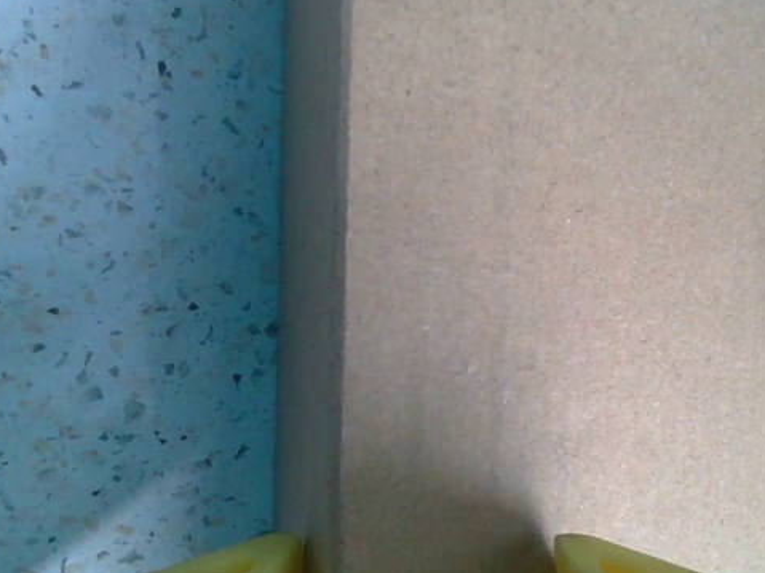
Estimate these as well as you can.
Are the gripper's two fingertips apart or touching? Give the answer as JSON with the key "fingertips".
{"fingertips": "apart"}
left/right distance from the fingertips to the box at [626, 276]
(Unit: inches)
1.3 in to the right.
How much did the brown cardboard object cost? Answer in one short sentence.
The photo can't show what it cost.
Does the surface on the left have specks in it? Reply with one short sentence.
Yes, it has dark and tan specks scattered across it.
